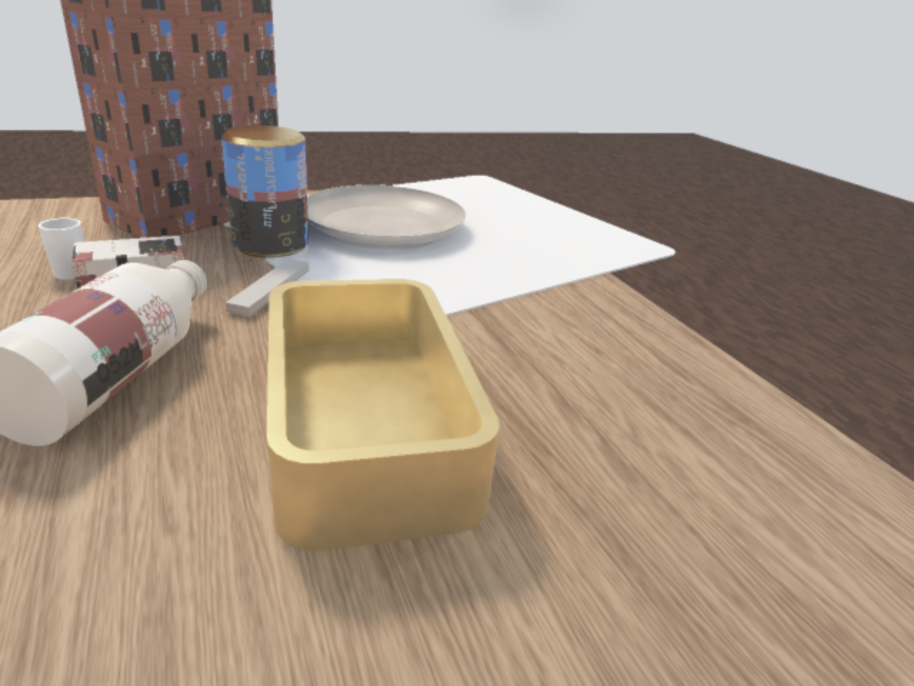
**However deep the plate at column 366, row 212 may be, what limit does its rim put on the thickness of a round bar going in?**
18 cm

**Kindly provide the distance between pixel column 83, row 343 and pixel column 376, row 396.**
17 cm

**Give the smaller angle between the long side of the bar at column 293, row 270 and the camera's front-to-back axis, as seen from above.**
12 deg

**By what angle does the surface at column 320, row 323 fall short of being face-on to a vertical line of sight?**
90 deg

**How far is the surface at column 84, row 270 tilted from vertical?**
0 deg

